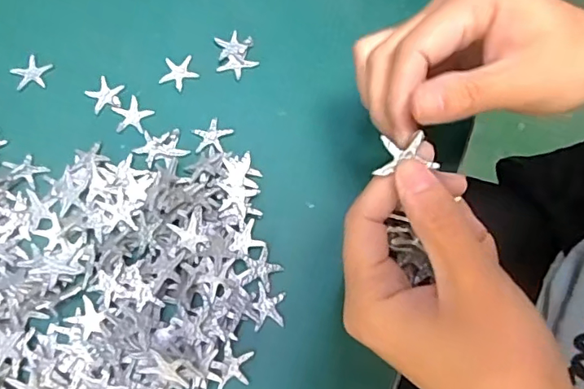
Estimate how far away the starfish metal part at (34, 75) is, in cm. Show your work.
Opposite edges: (12, 68), (53, 68)
Physical span ~ 2.5 cm
Span in pixels = 53 - 12 = 41 px
Focal length ~ 520 px
Distance from the camera = focal length * physical span / span in pixels = 520 * 2.5 / 41 = 31.7 cm
